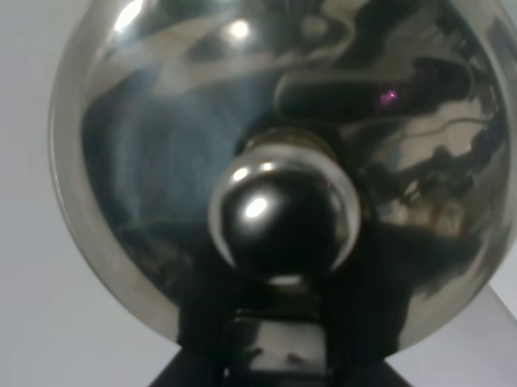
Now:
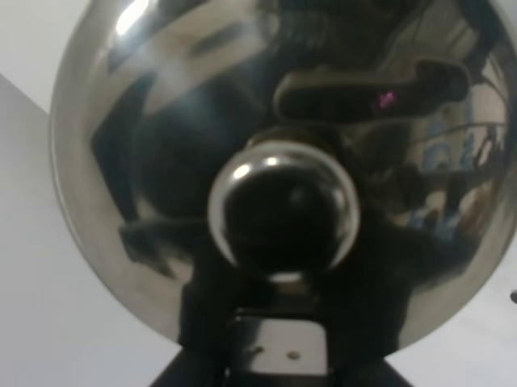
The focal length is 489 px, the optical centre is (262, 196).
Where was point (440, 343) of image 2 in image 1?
out of view
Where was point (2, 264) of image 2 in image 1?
out of view
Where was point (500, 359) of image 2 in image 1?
out of view
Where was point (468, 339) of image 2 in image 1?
out of view
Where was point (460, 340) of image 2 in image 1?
out of view
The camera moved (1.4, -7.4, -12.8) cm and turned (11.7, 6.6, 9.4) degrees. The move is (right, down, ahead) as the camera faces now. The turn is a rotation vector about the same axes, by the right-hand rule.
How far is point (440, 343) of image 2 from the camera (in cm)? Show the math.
Same point in image 1: out of view, so can't triangulate
Estimated depth ≈ 35.3 cm
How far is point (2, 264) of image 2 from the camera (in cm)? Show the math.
Same point in image 1: out of view, so can't triangulate
Estimated depth ≈ 38.1 cm
